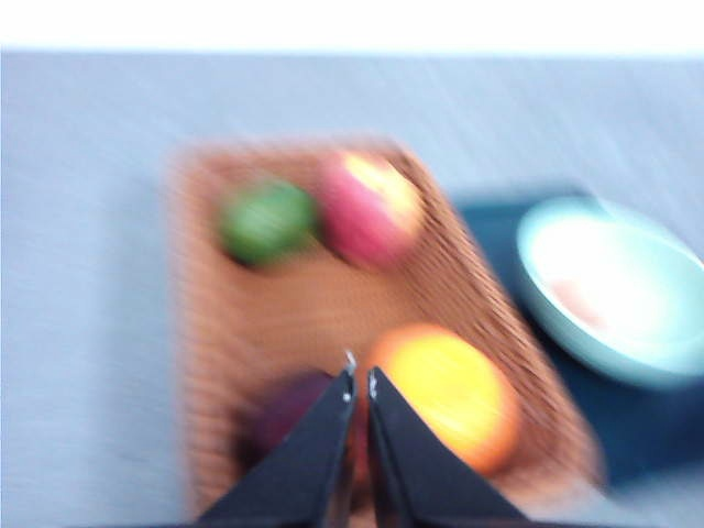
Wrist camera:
<question>distance camera the basket near column 319, row 298
Tell me briefly.</question>
<answer>370 millimetres.</answer>
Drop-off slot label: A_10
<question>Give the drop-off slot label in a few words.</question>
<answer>A_10</answer>
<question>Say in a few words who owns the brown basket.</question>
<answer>Can't tell from the photo.</answer>
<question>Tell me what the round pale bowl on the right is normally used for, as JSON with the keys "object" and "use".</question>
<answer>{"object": "bowl", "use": "holding or serving food"}</answer>
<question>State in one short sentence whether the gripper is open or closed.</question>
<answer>The gripper is closed or very nearly closed.</answer>
